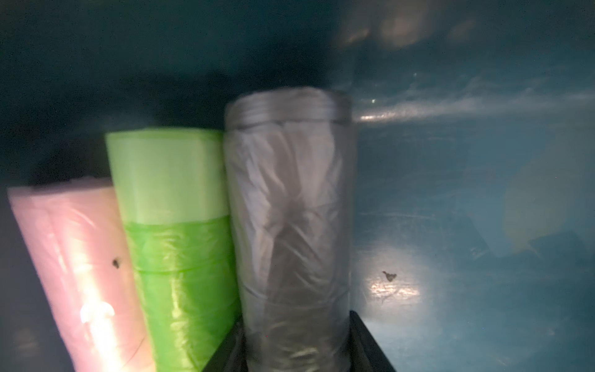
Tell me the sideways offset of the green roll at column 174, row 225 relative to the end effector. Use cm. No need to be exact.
About 4 cm to the left, I think.
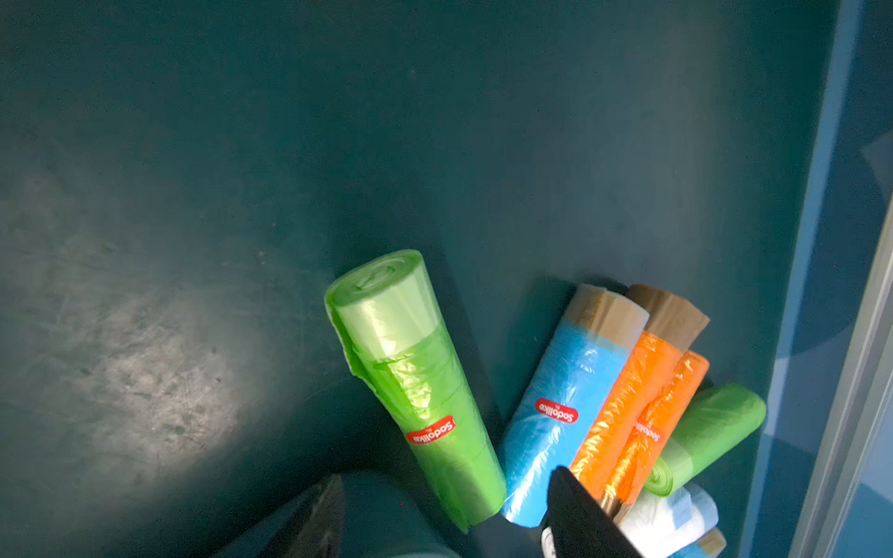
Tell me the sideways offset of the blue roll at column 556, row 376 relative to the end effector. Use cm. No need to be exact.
About 7 cm to the right, I think.
